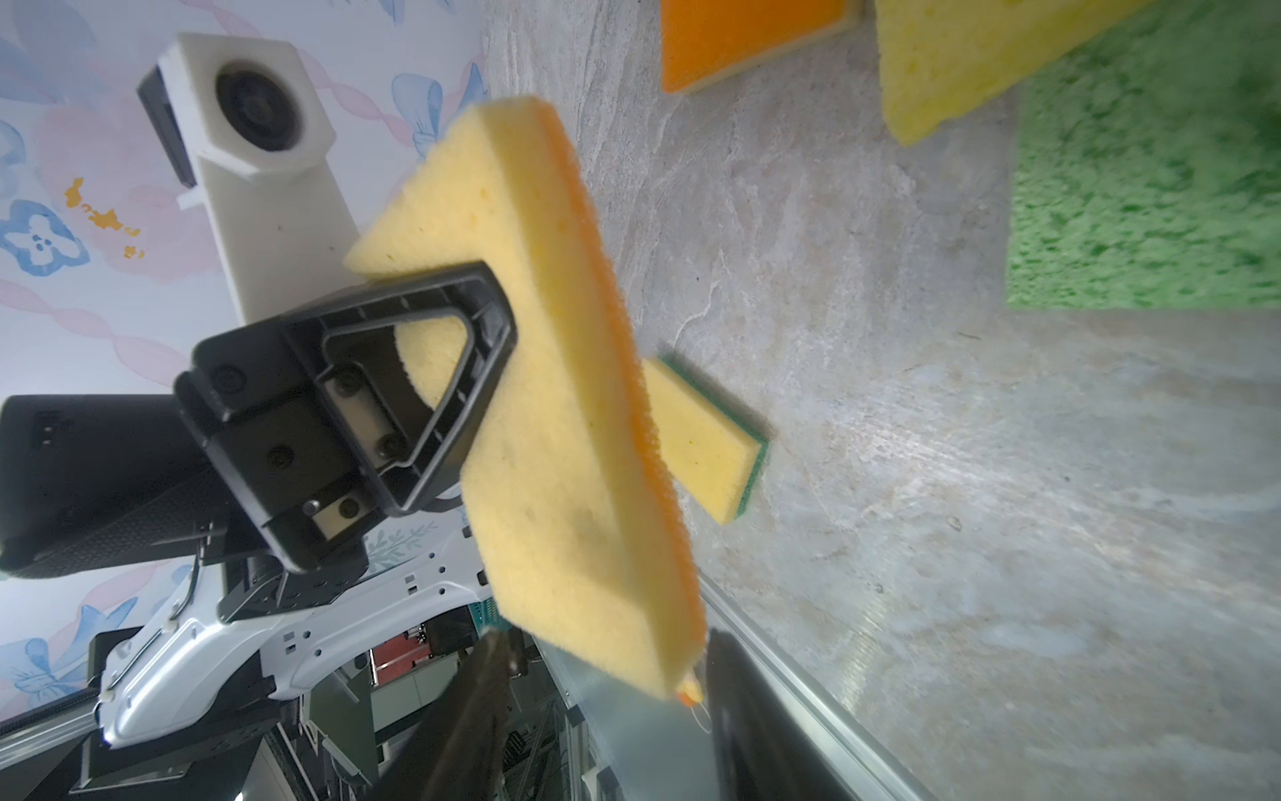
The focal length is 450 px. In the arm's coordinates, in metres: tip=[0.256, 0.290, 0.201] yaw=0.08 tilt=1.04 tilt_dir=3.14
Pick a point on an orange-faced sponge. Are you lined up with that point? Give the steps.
Orange-faced sponge: at (567, 482)
Spot straight below the gripper: (633, 639)
Error right in the picture ≈ -0.020 m
Error up in the picture ≈ 0.029 m
Picture right, in the arm's axes = (cos(yaw), sin(yaw)) = (cos(0.08), sin(0.08)) = (0.997, 0.080)
Picture up, in the arm's axes = (-sin(yaw), cos(yaw)) = (-0.080, 0.997)
Move = error right × picture right + error up × picture up = -0.020 × (0.997, 0.080) + 0.029 × (-0.080, 0.997) = (-0.022, 0.027) m
Goal = tip + move = (0.256, 0.290) + (-0.022, 0.027) = (0.234, 0.317) m
Distance to move = √((-0.022)² + 0.027²) = 0.035 m
Lined up (within 0.02 m)? 0.035 ≥ 0.02, so no
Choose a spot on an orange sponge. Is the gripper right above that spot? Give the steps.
Orange sponge: at (718, 35)
Spot straight below the gripper: (633, 639)
Error right in the picture ≈ -0.155 m, ignoring height (the point only appears right of the landing spot because of the viewpoint)
Error up in the picture ≈ 0.158 m
Picture right, in the arm's axes = (cos(yaw), sin(yaw)) = (cos(0.08), sin(0.08)) = (0.997, 0.080)
Picture up, in the arm's axes = (-sin(yaw), cos(yaw)) = (-0.080, 0.997)
Move = error right × picture right + error up × picture up = -0.155 × (0.997, 0.080) + 0.158 × (-0.080, 0.997) = (-0.167, 0.145) m
Goal = tip + move = (0.256, 0.290) + (-0.167, 0.145) = (0.089, 0.435) m
Distance to move = √((-0.167)² + 0.145²) = 0.221 m
Lined up (within 0.02 m)? 0.221 ≥ 0.02, so no
